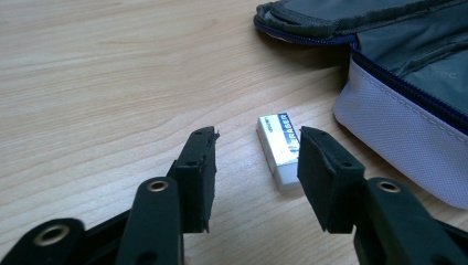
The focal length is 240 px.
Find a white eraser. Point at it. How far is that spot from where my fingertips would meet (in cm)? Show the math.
Where the fingertips would meet: pixel (254, 148), depth ≈ 11.4 cm
White eraser: pixel (280, 148), depth ≈ 12.7 cm
Forward = object depth − fingertip depth = 12.7 − 11.4 = 1.3 cm
Right of the fingertips ≈ 1.5 cm
Down from the fingertips ≈ 0.1 cm
Straight-line distance = √(forward² + right² + down²) = √(1.3² + 1.5² + 0.1²) = 2.0 cm
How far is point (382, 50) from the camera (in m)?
0.16
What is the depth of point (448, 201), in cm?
10.4
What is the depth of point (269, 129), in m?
0.13
